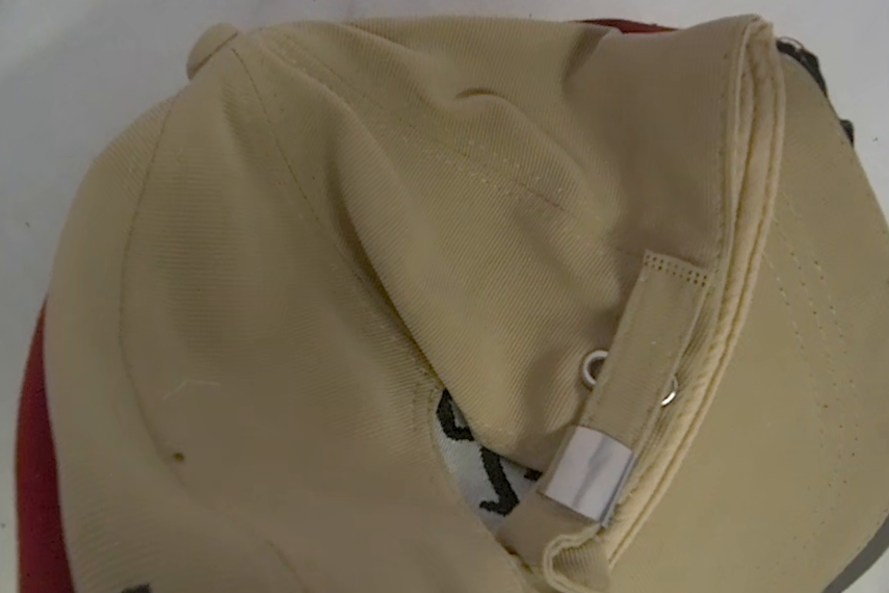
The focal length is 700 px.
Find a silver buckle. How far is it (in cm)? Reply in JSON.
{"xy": [585, 477], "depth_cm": 17.6}
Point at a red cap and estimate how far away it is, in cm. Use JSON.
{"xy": [40, 484], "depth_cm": 9.9}
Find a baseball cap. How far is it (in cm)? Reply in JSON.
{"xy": [342, 355], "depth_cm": 16.4}
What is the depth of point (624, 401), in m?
0.180
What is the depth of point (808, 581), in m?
0.202
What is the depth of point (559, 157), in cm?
19.0
